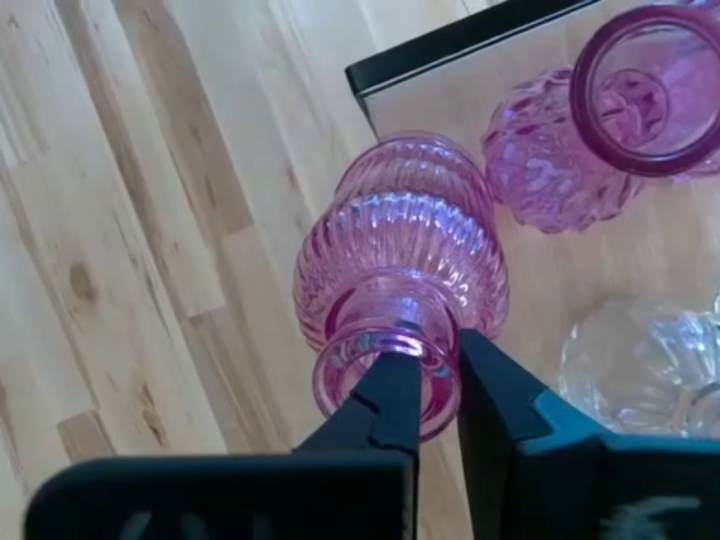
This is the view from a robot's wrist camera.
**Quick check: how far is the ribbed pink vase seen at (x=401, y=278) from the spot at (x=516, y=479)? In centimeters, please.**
5.5 centimeters

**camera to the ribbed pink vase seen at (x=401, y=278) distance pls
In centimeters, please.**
11.2 centimeters

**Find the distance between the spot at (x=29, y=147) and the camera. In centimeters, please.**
40.4 centimeters

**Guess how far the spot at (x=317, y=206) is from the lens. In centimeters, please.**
37.6 centimeters

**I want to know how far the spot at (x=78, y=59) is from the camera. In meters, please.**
0.394 meters

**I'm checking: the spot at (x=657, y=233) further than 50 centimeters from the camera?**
no

